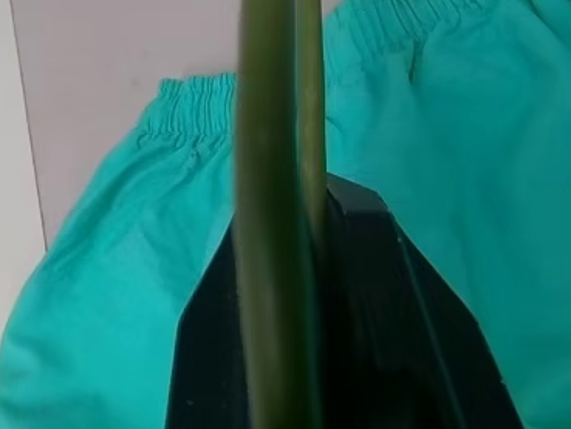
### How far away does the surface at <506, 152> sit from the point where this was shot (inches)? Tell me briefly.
7.4 inches.

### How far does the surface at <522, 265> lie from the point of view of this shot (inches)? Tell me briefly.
Approximately 7.2 inches.

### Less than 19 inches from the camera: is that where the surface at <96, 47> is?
Yes

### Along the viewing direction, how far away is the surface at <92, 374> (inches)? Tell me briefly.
I'd say 9.8 inches.

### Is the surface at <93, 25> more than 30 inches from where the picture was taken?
No

